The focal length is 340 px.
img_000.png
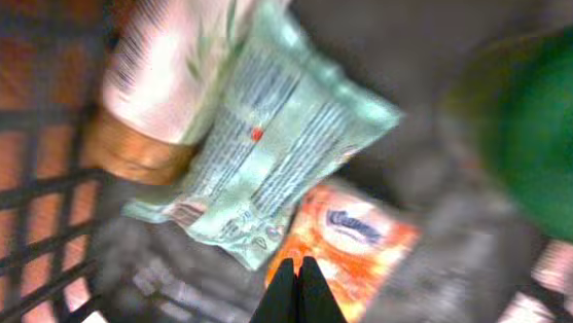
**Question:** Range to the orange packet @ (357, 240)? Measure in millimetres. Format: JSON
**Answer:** {"result_mm": 166}

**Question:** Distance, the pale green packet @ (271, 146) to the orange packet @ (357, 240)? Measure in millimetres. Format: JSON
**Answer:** {"result_mm": 64}

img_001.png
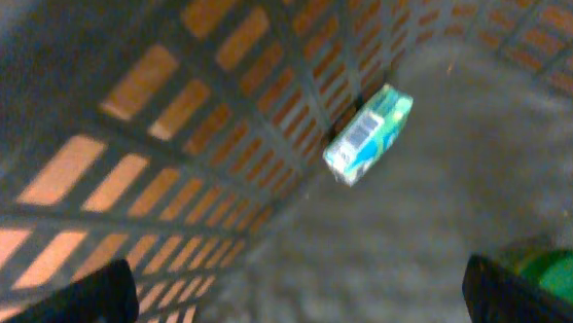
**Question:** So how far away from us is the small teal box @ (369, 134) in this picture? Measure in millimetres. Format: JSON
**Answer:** {"result_mm": 239}

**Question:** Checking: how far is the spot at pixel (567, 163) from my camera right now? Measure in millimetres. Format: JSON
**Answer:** {"result_mm": 253}

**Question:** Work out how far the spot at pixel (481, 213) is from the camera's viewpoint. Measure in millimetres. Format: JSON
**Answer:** {"result_mm": 261}

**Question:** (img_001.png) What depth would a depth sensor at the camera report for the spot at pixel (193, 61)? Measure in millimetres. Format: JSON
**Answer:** {"result_mm": 118}

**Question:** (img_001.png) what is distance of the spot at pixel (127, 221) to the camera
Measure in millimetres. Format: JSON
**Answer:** {"result_mm": 148}

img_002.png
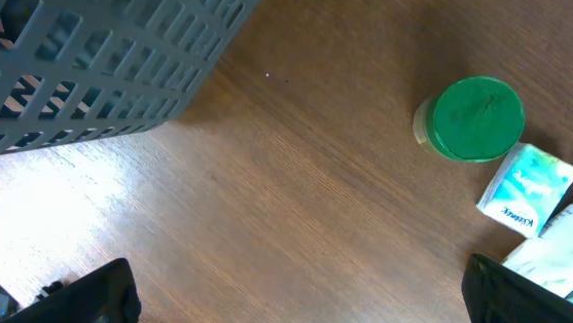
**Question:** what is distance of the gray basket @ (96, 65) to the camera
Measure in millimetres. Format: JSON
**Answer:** {"result_mm": 192}

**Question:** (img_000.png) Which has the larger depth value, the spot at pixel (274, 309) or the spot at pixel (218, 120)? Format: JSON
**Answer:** {"result": "spot at pixel (218, 120)"}

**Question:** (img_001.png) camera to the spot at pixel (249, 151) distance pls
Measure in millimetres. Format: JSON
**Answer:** {"result_mm": 191}

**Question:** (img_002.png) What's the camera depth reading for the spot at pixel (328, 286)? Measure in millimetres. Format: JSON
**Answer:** {"result_mm": 359}

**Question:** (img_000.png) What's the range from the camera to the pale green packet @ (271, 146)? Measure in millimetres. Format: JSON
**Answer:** {"result_mm": 152}

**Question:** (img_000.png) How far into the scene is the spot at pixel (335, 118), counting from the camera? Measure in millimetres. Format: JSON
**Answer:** {"result_mm": 148}

